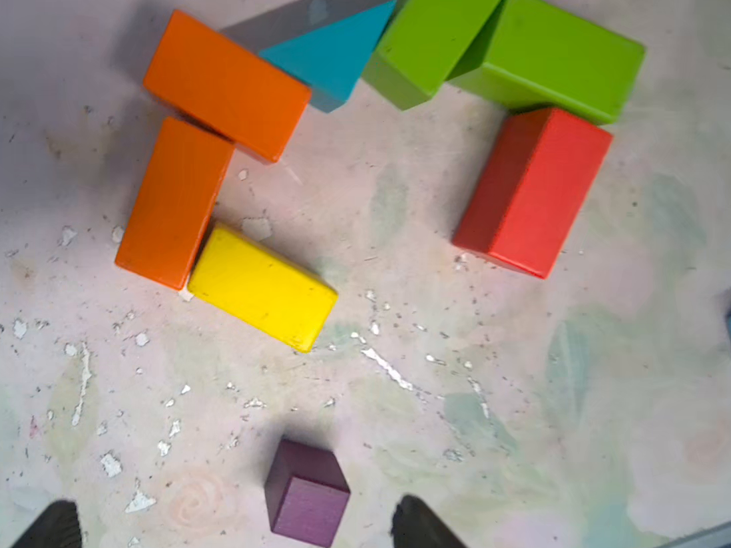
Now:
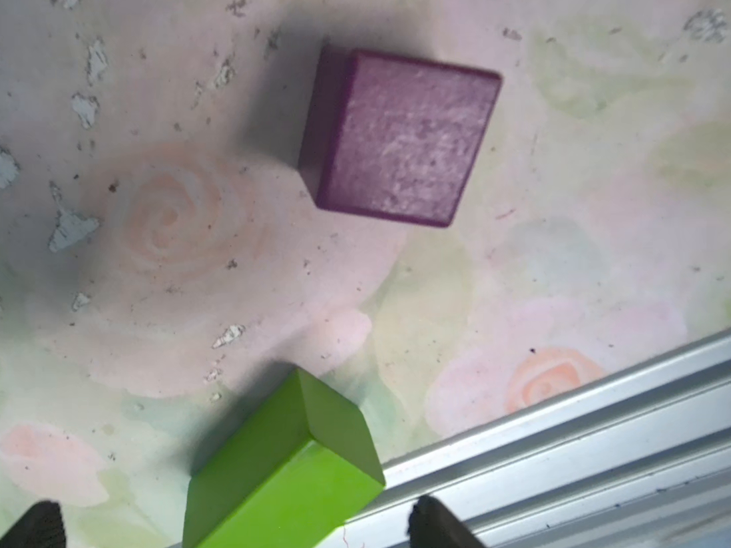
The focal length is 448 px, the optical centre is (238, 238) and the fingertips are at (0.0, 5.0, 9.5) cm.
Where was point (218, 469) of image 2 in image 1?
out of view
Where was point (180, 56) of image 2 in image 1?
[215, 432]
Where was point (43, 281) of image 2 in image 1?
[115, 528]
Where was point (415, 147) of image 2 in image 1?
[316, 513]
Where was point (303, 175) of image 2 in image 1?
[266, 498]
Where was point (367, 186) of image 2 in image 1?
[293, 524]
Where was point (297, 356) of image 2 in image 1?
out of view
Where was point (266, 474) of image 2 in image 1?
out of view
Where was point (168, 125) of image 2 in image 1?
[203, 460]
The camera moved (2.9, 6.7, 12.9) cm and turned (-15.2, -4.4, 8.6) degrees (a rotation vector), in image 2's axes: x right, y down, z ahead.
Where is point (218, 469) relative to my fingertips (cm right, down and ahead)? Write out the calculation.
In image 1: out of view, so can't triangulate
Estimated depth ≈ 14.5 cm
Right of the camera ≈ -0.6 cm
Down from the camera ≈ 7.0 cm
Offset = (right, down, depth) - fingertips = (-0.6, 7.0, 14.5) - (0.0, 5.0, 9.5) = (-0.6, 2.0, 5.0) cm
Between the fingers? no
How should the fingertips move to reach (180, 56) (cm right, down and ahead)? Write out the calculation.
In image 1: (215, 432)
Lens distortion: small, but non-square pixels can throw off triangulation
Estimated depth ≈ 10.4 cm
Right of the camera ≈ -1.3 cm
Down from the camera ≈ -4.0 cm
Offset = (right, down, depth) - fingertips = (-1.3, -4.0, 10.4) - (0.0, 5.0, 9.5) = (-1.3, -9.0, 0.9) cm
Between the fingers? no
